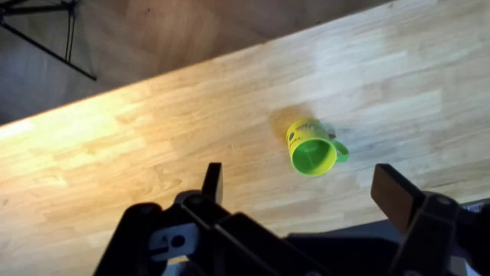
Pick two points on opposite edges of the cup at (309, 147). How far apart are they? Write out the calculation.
True size ≈ 11.7 cm
Edge pixels: (289, 127), (330, 168)
Size in the image = √((330 − 289)² + (168 − 127)²) = 58 px
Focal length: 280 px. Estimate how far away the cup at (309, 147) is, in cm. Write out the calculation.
Depth = focal length × true size ÷ size in the image = 280 × 11.7 ÷ 58 = 56.5 cm
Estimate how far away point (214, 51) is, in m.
1.280
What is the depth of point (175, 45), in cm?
127.1
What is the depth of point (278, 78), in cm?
55.5
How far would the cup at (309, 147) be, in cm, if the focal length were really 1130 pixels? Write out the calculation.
Depth = focal length × true size ÷ size in the image = 1130 × 11.7 ÷ 58 = 227.9 cm
